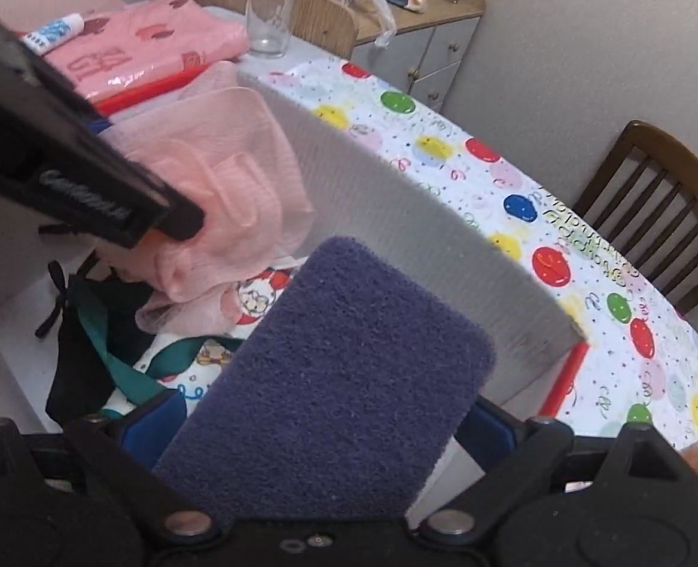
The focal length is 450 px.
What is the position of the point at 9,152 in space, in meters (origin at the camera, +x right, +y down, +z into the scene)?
(-0.077, -0.031, 0.077)

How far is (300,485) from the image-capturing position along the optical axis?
0.105 m

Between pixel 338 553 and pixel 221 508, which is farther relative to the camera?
pixel 221 508

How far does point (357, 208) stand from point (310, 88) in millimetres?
277

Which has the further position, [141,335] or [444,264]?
[444,264]

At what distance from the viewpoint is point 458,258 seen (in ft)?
0.760

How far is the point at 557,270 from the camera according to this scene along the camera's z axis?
1.300 ft

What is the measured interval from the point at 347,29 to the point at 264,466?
22.39 inches

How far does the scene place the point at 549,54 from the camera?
89.3cm

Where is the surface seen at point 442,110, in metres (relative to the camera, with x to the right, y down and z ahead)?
(0.262, -0.478, 1.152)

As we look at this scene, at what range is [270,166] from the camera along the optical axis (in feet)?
0.701

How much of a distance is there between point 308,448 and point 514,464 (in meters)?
0.055

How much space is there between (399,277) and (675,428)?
0.383m

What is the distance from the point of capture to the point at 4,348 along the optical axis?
0.209m

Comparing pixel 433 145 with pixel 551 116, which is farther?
pixel 551 116

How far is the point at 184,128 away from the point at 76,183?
0.096 m

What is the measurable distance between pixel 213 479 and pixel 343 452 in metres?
0.034

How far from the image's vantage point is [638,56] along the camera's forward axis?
76.3 centimetres

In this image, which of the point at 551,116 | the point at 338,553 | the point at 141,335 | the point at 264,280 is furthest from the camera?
the point at 551,116

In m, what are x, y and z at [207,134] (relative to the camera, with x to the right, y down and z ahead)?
(-0.065, -0.069, 0.191)

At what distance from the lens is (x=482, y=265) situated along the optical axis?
0.735ft

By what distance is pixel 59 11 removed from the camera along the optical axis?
0.447 m

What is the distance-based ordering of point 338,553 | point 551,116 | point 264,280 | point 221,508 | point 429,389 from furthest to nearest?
point 551,116 → point 264,280 → point 429,389 → point 221,508 → point 338,553
